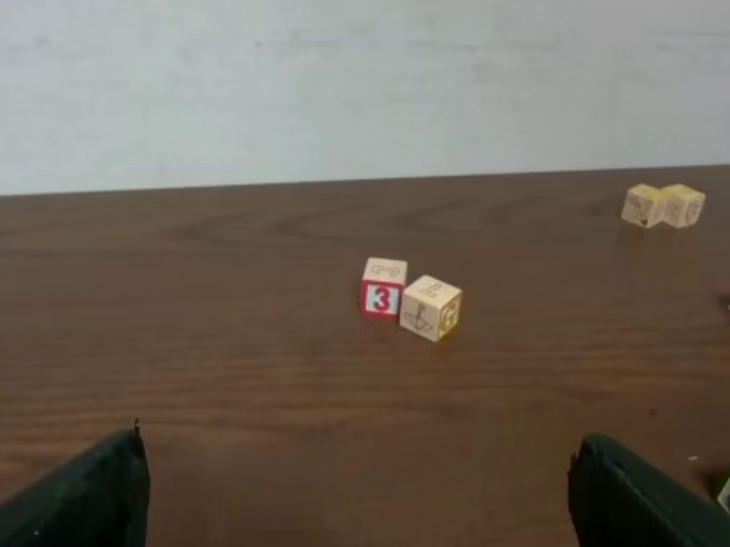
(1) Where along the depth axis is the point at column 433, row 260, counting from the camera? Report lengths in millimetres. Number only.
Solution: 490
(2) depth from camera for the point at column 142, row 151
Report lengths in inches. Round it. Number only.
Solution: 22
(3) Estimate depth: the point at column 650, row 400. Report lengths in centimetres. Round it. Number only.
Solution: 36
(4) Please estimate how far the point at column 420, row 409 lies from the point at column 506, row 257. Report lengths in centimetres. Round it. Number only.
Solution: 20
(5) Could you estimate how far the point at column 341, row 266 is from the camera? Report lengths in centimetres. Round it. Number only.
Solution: 48
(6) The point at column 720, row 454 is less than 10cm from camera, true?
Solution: No
